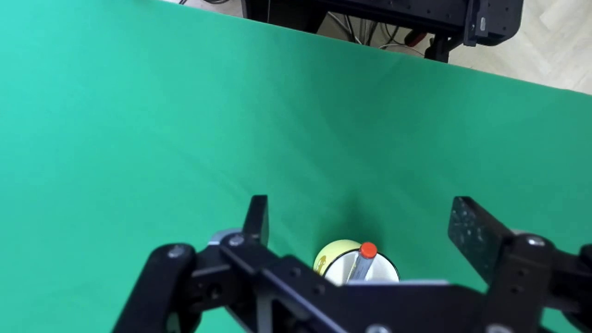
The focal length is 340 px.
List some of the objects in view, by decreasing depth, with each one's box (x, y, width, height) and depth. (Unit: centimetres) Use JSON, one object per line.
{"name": "yellow mug", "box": [313, 240, 87, 45], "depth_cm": 38.1}
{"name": "marker with red cap", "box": [346, 242, 31, 39], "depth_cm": 35.8}

